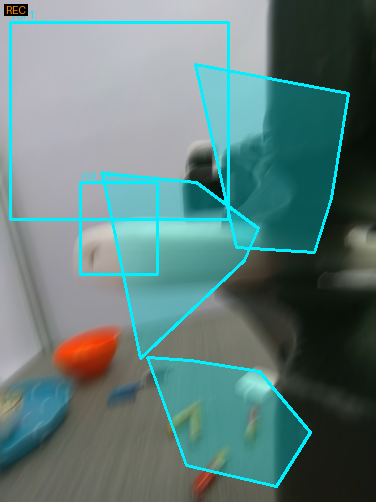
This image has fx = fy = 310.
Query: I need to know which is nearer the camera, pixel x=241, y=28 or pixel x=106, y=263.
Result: Pixel x=106, y=263
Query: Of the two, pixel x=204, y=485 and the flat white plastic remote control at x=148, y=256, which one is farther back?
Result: Pixel x=204, y=485
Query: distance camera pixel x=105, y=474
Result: 30.1cm
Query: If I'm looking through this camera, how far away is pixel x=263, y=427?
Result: 31.4cm
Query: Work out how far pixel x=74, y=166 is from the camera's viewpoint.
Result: 77.2cm
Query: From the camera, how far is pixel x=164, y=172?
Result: 76.1cm
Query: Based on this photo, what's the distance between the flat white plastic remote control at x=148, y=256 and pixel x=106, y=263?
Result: 1.4cm
